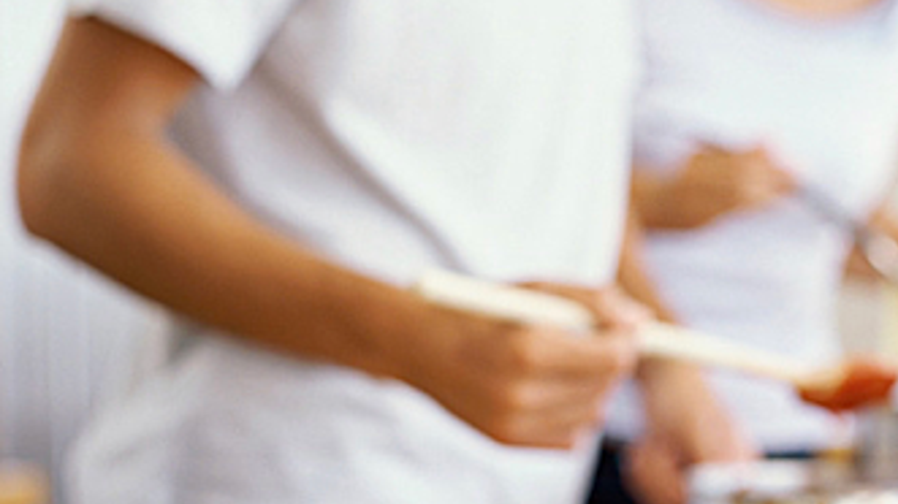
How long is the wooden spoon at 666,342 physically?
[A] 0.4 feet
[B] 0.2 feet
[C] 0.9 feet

C

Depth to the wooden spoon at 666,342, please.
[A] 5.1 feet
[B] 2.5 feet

A

